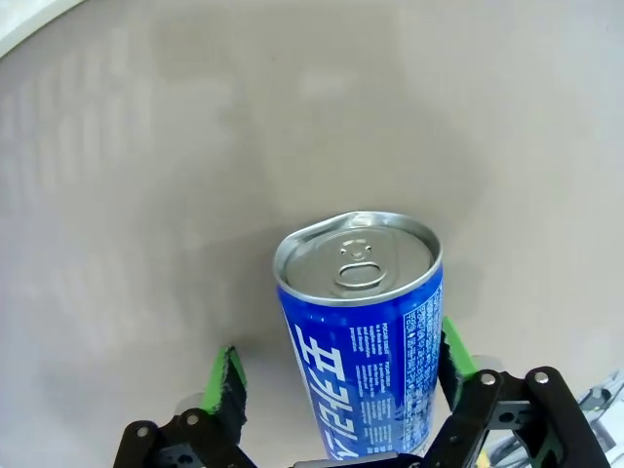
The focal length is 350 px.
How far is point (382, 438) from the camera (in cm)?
11.8
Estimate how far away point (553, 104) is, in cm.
11.9
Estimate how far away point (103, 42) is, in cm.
9.2
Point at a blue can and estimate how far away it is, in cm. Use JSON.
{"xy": [358, 275], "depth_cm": 10.0}
